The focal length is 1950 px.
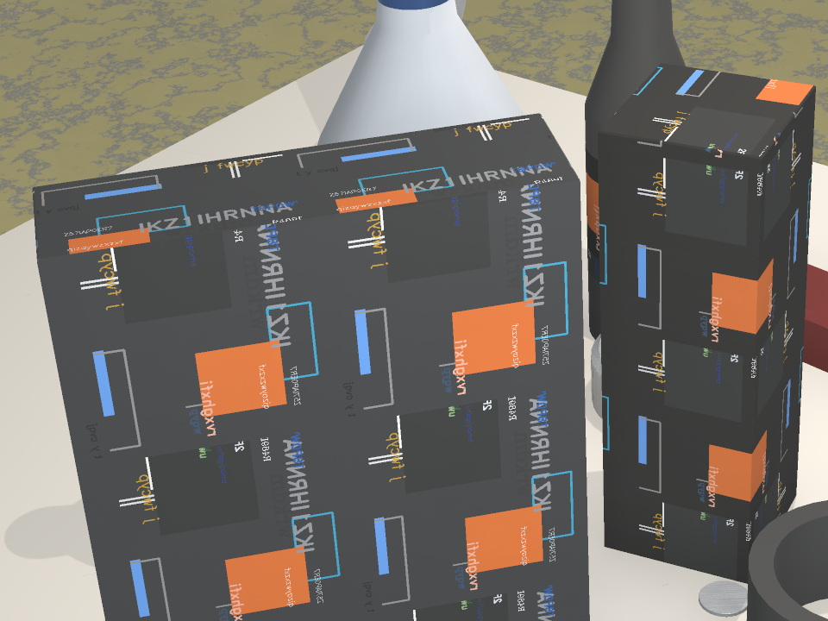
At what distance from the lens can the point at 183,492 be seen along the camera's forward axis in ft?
2.346

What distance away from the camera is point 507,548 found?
2.487 feet

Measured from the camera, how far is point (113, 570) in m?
0.727

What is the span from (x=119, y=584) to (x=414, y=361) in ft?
0.462

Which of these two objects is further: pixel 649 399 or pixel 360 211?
pixel 649 399

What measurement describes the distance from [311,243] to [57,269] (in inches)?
3.42

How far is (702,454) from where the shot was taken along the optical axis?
87.5 cm

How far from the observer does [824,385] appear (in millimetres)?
1034

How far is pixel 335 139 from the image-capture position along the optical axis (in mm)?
777

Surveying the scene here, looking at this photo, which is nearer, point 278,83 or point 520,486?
point 520,486

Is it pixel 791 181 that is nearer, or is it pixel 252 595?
pixel 252 595

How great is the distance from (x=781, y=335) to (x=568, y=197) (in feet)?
0.726

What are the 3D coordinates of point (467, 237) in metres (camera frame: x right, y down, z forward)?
(0.019, -0.026, 0.684)

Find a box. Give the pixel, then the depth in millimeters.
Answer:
(703, 312), 836 millimeters

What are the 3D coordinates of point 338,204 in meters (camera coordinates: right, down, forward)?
(-0.026, -0.037, 0.675)

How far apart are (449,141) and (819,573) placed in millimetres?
300

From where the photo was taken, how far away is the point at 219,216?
0.674m

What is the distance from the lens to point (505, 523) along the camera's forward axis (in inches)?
29.59
